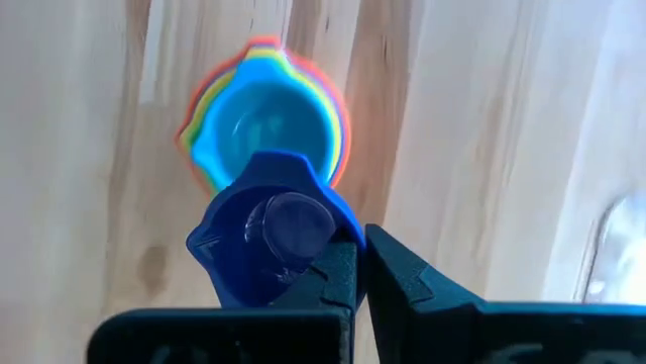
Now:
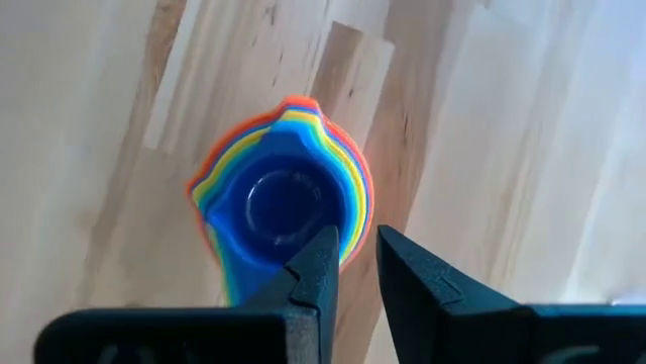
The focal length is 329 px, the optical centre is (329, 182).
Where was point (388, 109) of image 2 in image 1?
[366, 35]
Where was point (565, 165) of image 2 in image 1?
[556, 69]
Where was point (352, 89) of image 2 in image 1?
[329, 17]
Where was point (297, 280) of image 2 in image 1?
on the gripper
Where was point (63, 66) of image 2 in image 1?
[55, 34]
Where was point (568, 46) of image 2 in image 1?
out of view
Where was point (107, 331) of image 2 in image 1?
on the gripper
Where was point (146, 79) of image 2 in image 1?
[132, 36]
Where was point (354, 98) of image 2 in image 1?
[331, 28]
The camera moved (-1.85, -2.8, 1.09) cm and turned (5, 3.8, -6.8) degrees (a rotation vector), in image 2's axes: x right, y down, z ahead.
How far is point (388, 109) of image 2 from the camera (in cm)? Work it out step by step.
Same point in image 1: (366, 35)
Lens distortion: small
Without the rotation = (366, 35) rotated by (-5, -3.8, 6.8) degrees = (358, 73)
Disparity in y = 73 - 109 = -36 px
Pixels from centre = 73 - 182 = -109 px
Depth = (focal length · move down - pixels from centre · move ahead) / disparity = (329 · (-2.8) - (-109) · 1.09) / (-36) = (-921.2 - (-118.81)) / (-36) = -802.39 / (-36) = 22.3 cm
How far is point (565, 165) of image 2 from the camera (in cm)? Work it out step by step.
Same point in image 1: (556, 69)
Lens distortion: small
Without the rotation = (556, 69) rotated by (-5, -3.8, 6.8) degrees = (530, 129)
Disparity in y = 129 - 165 = -36 px
Pixels from centre = 129 - 182 = -53 px
Depth = (focal length · move down - pixels from centre · move ahead) / disparity = (329 · (-2.8) - (-53) · 1.09) / (-36) = (-921.2 - (-57.77)) / (-36) = -863.43 / (-36) = 24.0 cm
